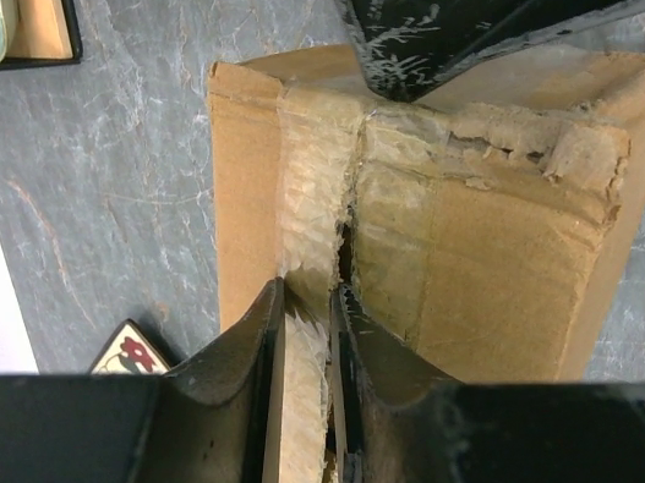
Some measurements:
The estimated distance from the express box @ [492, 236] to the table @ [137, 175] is 33.4 centimeters.
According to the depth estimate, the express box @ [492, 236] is 10.4 centimeters from the camera.
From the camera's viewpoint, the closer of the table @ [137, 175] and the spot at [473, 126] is the spot at [473, 126].
